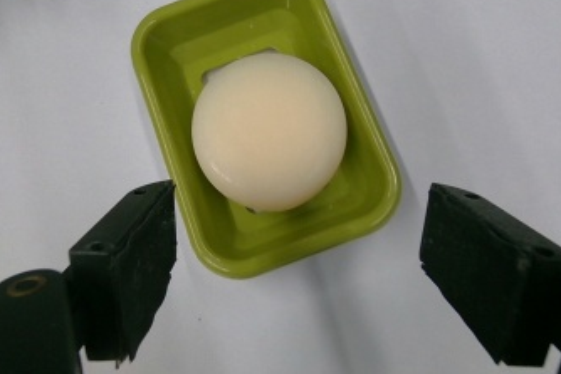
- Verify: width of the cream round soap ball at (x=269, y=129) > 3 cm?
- yes
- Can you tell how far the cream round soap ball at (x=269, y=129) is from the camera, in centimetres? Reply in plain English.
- Looking through the camera, the cream round soap ball at (x=269, y=129) is about 14.5 cm away.
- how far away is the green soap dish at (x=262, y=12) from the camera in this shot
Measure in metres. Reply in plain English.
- Relative to the camera, the green soap dish at (x=262, y=12) sits at a depth of 0.185 m.
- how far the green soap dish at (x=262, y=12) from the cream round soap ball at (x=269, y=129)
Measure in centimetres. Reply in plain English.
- The actual distance between the green soap dish at (x=262, y=12) and the cream round soap ball at (x=269, y=129) is close to 7.6 cm.
